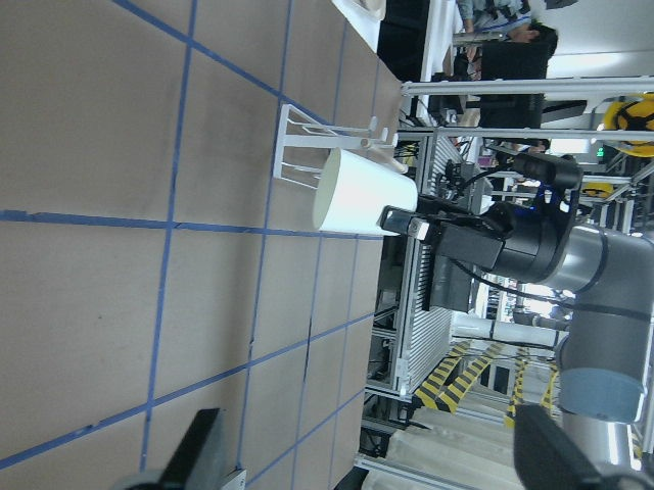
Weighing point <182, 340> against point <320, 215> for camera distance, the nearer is point <320, 215>.
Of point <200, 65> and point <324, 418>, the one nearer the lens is point <200, 65>.
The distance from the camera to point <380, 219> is 413 millimetres.
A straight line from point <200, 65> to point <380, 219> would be 382 millimetres long.
